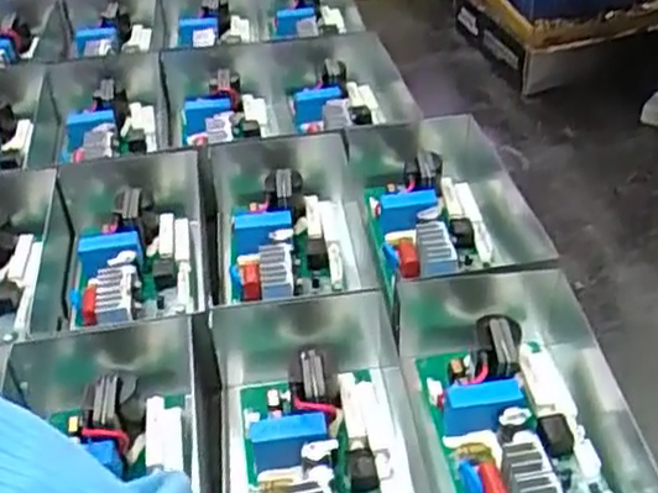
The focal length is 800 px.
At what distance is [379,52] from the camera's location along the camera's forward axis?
791 mm

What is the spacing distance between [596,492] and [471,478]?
6.9 cm

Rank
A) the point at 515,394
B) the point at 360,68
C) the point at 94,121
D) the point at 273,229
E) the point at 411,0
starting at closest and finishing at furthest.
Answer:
the point at 515,394, the point at 273,229, the point at 94,121, the point at 360,68, the point at 411,0

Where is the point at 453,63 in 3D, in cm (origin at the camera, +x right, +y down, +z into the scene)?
(13.5, -19.8, 86.4)

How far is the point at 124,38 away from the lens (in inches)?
35.62

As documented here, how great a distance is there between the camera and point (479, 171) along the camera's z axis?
709 mm

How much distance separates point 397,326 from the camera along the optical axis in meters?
0.51

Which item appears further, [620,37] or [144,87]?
[620,37]

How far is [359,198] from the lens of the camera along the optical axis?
0.66 metres

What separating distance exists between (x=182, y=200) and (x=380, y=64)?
0.909 ft

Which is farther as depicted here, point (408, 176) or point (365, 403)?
point (408, 176)

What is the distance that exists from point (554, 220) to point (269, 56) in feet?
1.11

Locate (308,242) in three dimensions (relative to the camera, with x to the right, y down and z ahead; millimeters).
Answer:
(-15, -3, 594)

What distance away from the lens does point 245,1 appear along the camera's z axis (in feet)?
3.09

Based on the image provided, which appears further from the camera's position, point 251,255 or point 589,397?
point 251,255

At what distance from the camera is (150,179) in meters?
0.64

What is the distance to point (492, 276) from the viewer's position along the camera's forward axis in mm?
507

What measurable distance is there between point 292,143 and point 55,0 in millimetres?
430

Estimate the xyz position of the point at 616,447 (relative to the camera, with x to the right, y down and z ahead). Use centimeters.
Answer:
(16.2, 11.4, 45.4)

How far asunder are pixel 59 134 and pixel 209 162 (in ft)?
0.61

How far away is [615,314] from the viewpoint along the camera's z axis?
578mm

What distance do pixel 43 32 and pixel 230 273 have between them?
1.667ft

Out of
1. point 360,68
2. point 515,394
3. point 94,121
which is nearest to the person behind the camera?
point 515,394
